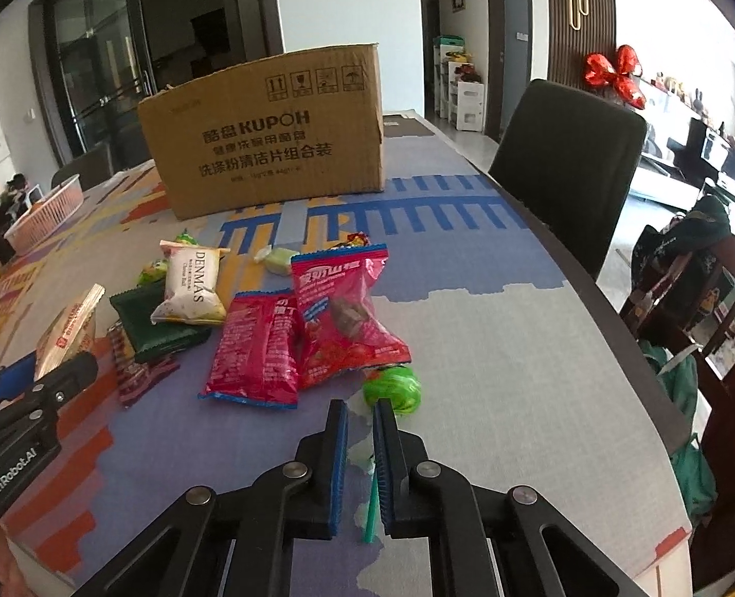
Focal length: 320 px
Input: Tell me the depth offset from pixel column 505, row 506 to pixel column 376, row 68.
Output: ~154 millimetres.
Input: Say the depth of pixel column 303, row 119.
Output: ~244 millimetres.
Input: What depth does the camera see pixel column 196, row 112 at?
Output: ~224 millimetres.
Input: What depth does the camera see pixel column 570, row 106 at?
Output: ~496 millimetres.
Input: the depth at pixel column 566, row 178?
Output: ~540 millimetres.
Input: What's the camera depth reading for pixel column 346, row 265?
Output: ~169 millimetres.
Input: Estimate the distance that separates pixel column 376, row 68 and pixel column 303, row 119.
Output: ~79 millimetres.
